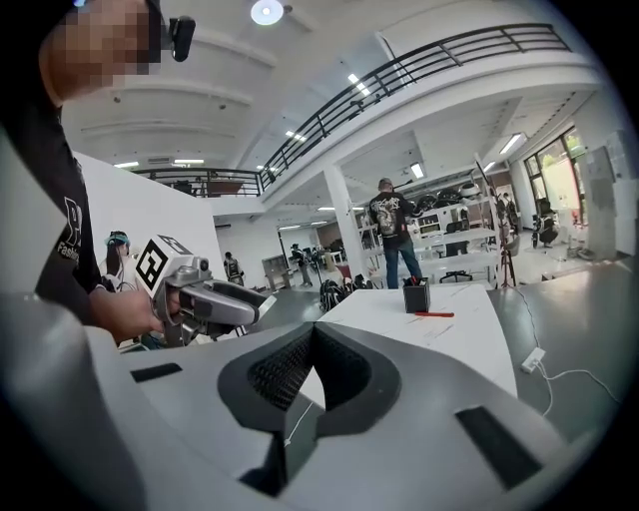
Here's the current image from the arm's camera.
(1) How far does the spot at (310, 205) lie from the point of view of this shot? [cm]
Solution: 495.9 cm
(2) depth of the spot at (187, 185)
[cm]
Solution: 335.9 cm
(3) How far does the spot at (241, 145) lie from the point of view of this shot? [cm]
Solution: 463.0 cm
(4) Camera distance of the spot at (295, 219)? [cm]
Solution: 540.4 cm
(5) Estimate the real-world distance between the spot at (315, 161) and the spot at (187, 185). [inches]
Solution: 150.5 in
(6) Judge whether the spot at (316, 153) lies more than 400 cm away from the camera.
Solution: no
